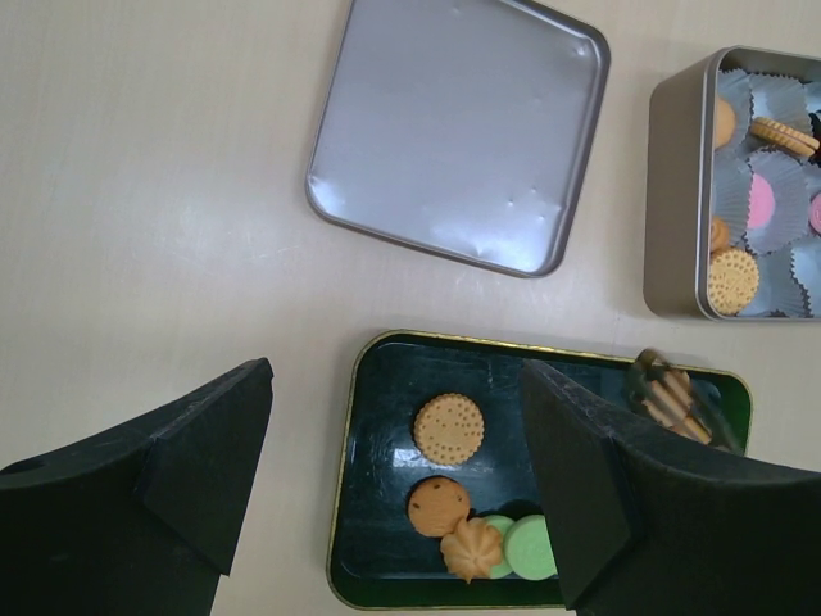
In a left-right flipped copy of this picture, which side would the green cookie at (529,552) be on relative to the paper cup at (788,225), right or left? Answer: Right.
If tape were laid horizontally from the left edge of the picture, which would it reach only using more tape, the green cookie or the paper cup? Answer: The paper cup.
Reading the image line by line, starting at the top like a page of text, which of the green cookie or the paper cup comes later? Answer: The green cookie.
